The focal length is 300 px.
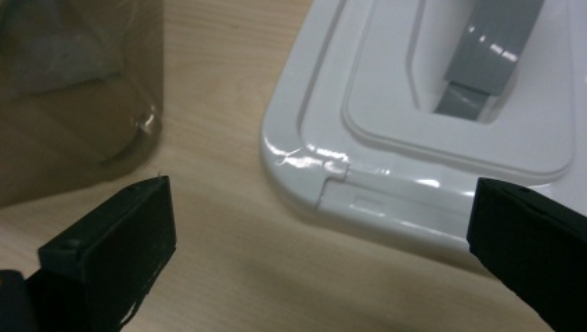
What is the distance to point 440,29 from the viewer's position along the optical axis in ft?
0.571

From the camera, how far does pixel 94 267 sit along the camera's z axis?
5.2cm

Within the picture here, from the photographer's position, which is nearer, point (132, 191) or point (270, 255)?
point (132, 191)

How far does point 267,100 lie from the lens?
162 millimetres

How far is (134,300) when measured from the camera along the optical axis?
6.4cm

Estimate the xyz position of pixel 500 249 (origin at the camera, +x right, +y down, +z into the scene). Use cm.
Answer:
(5.2, 2.1, 7.5)

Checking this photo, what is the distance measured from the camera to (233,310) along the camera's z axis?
11.8 cm

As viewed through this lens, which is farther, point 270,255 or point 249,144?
point 249,144

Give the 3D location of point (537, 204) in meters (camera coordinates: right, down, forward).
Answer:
(0.055, 0.009, 0.067)

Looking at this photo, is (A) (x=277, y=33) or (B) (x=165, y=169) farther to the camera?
(A) (x=277, y=33)

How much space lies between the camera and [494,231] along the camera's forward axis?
7.6 centimetres

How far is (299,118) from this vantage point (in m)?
0.140

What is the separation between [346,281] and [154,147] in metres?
0.113

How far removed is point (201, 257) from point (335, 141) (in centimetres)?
7.7

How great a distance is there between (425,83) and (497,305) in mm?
101

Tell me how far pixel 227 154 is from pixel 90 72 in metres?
0.109

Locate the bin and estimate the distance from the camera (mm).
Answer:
[69,89], 177 mm

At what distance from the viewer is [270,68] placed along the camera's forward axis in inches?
6.77
